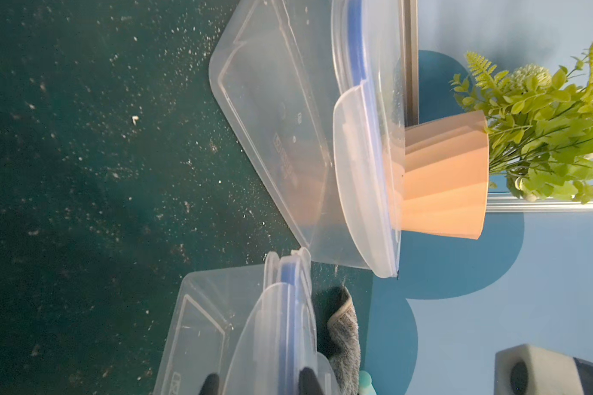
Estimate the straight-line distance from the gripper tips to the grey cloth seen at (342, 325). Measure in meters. About 0.289m
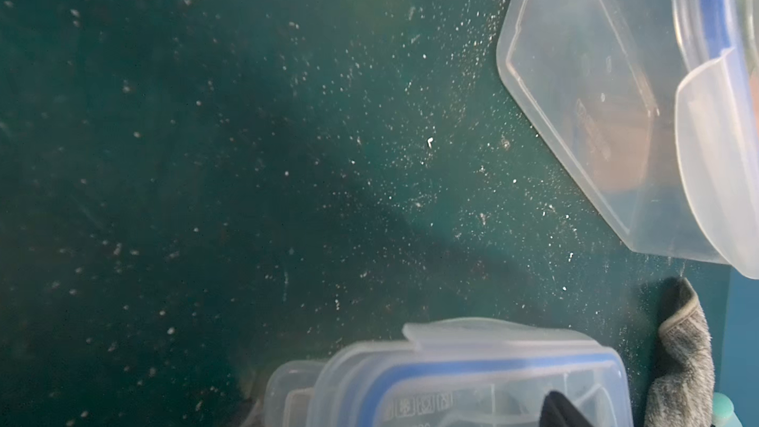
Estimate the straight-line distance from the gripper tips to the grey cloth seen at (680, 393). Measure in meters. About 0.328m
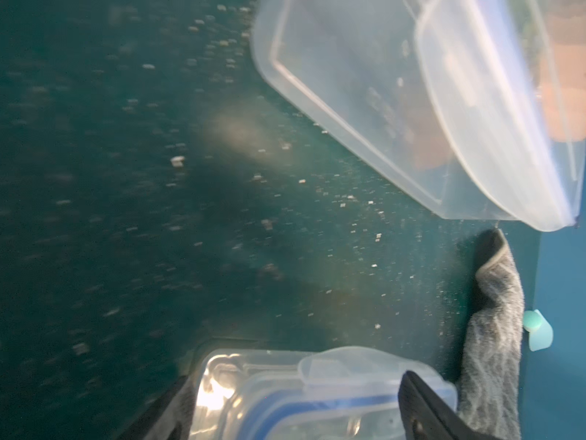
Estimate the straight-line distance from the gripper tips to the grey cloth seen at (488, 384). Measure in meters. About 0.276m
